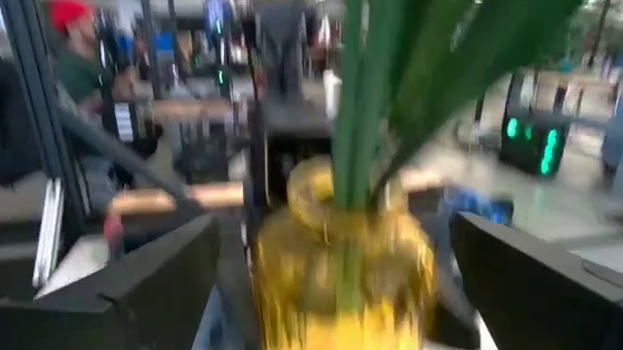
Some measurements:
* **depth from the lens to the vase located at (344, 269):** 10.7 centimetres
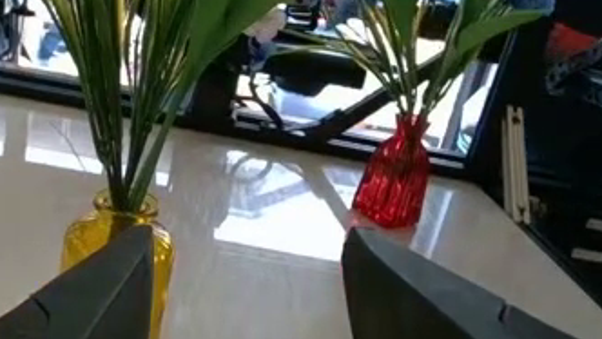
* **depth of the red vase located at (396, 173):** 62.9 centimetres
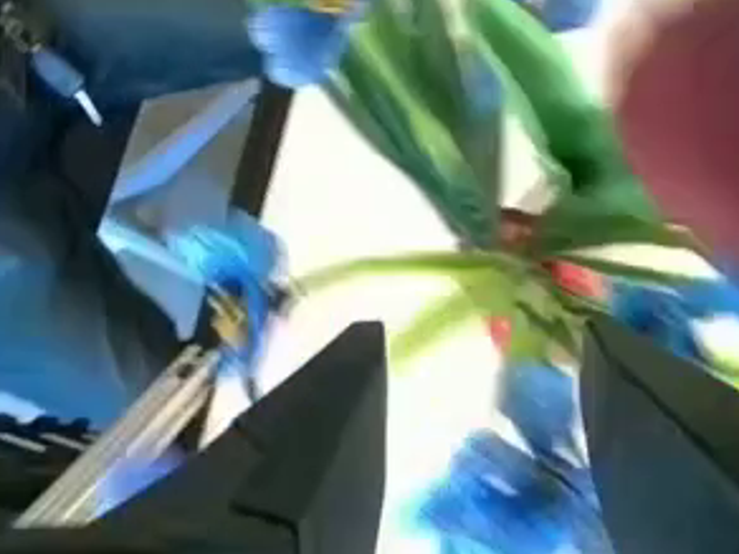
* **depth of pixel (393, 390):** 41.3 centimetres
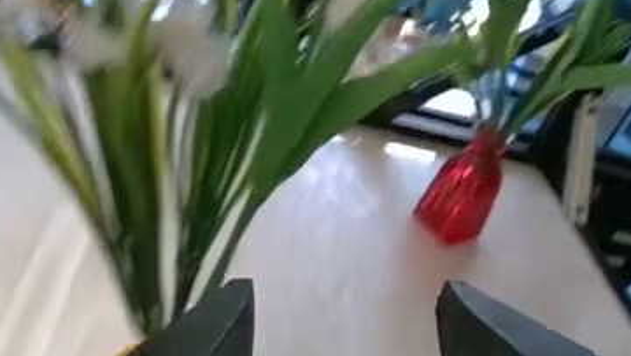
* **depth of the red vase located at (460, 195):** 54.7 centimetres
